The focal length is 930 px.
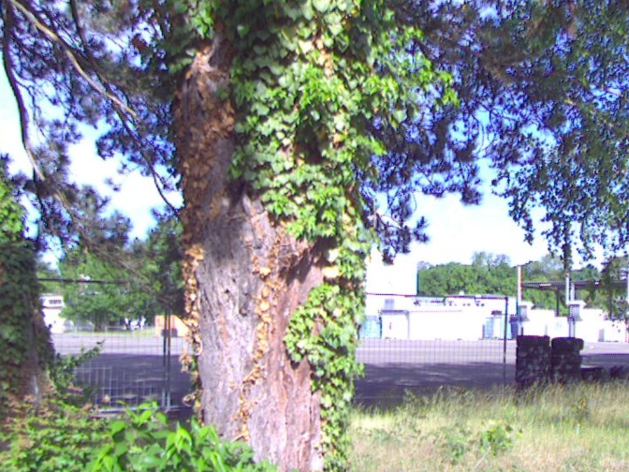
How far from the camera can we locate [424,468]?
7226 mm

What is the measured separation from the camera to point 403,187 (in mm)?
12619

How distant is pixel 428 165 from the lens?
12.3 m

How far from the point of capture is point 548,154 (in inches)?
511

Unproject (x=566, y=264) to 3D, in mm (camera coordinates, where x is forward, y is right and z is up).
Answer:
(13778, 3754, -420)

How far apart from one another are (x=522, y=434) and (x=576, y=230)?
20.6 feet

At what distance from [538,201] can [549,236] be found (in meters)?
0.60

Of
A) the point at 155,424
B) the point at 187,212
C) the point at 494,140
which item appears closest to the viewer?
the point at 155,424

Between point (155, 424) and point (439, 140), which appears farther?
point (439, 140)

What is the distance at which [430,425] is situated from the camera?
1023 centimetres

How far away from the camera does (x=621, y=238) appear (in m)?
13.2

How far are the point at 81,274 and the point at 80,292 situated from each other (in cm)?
26

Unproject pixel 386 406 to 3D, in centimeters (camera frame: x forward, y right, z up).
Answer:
(1230, 96, -221)

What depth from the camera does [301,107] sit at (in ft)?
14.8

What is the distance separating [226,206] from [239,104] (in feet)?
1.67

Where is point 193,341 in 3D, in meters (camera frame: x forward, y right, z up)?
(5.00, -0.65, -0.55)

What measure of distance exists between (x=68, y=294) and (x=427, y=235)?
16.9 feet

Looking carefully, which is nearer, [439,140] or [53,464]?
[53,464]

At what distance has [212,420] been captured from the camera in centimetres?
471

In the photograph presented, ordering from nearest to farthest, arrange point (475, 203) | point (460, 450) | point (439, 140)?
point (460, 450), point (475, 203), point (439, 140)

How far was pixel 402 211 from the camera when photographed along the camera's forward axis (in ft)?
41.9

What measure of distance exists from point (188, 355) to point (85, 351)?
6.25 metres

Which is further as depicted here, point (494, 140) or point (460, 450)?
point (494, 140)
